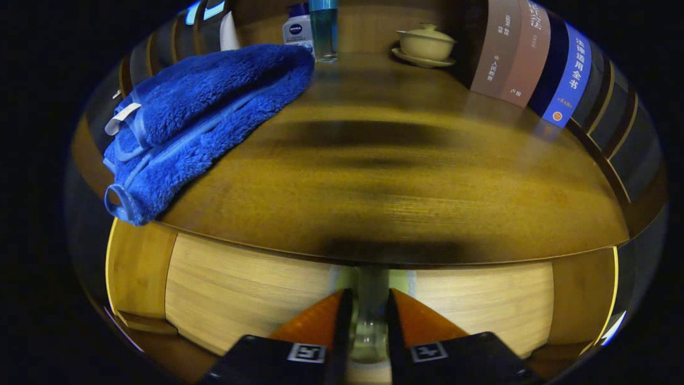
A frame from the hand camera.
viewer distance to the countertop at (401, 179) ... 95 mm
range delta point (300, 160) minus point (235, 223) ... 21 mm
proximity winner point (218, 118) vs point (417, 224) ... Point (417, 224)
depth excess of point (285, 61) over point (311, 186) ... 25 mm
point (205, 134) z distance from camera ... 100 mm
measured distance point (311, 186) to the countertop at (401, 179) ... 43 mm
